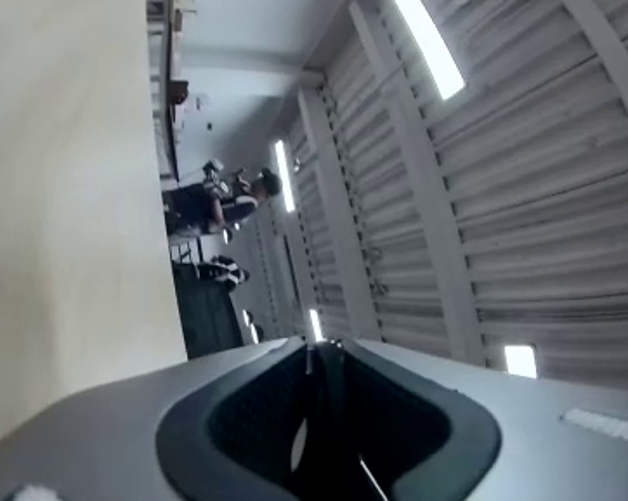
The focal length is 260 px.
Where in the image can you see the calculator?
[337, 494]

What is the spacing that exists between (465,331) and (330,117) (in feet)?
11.222

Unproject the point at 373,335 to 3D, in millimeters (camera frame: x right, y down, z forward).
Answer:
(840, 1220, 3639)

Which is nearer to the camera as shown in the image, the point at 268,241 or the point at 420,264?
the point at 420,264

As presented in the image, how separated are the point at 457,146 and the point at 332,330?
3.421m

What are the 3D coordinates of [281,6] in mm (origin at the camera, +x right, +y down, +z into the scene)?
(-398, -2899, 2307)

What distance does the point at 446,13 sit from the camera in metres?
1.683

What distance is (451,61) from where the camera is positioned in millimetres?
1328

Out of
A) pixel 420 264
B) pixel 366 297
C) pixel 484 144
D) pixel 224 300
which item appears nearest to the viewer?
pixel 224 300

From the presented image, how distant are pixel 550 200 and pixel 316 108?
3.385 m

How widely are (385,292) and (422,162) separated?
5.937ft

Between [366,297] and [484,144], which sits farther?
[366,297]

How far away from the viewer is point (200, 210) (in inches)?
72.94

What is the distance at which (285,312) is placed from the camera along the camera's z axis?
4412 mm

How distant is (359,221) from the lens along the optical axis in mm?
3670

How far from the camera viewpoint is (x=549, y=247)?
1.575m

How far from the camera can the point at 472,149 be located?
1959 millimetres

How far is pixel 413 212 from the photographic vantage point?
108.23 inches
